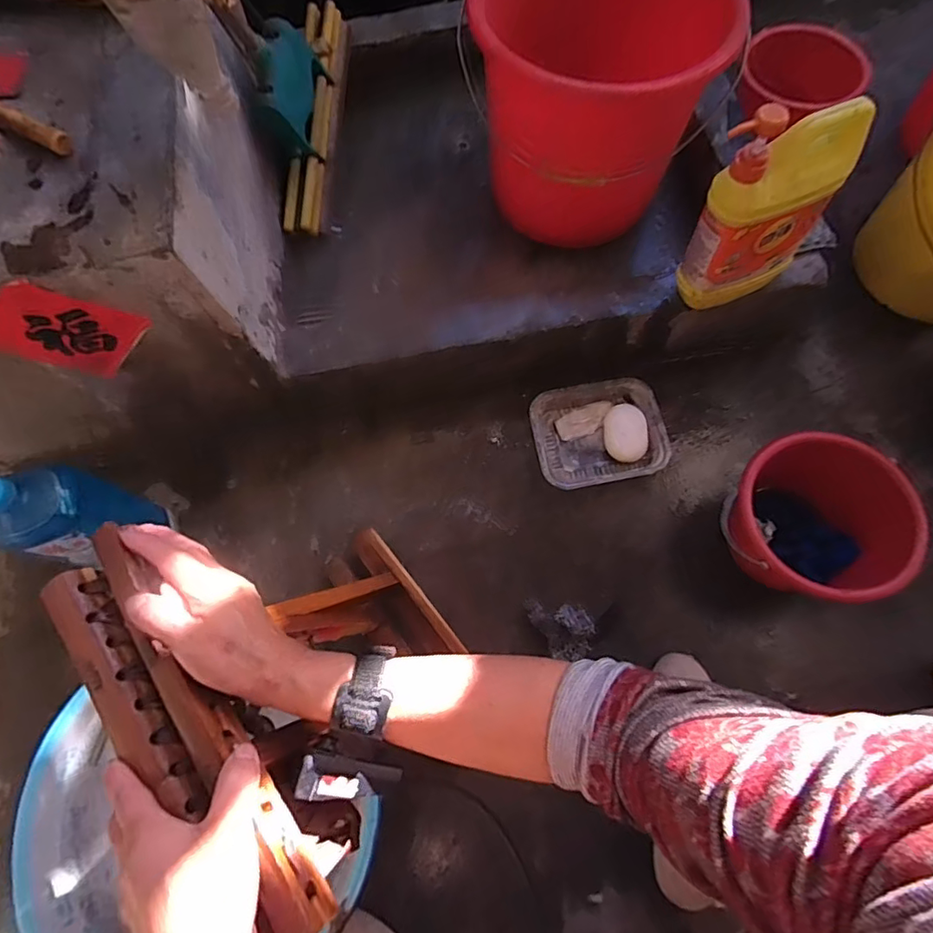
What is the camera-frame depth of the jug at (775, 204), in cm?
60.5
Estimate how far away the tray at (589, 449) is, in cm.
78.7
